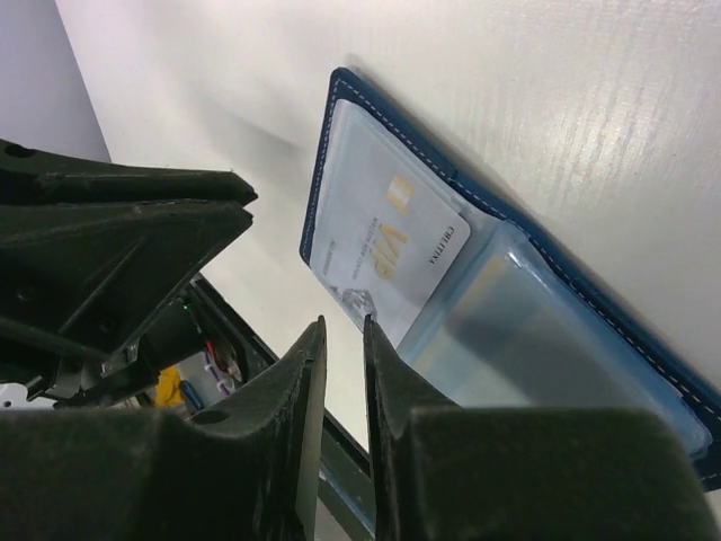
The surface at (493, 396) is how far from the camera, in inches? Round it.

6 in

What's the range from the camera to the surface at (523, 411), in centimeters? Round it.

3 cm

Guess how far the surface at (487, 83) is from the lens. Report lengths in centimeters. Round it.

12 cm

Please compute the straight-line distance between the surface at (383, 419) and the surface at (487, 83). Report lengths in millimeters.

90 mm

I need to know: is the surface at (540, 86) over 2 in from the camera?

Yes

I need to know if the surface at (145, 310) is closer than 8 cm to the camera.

No

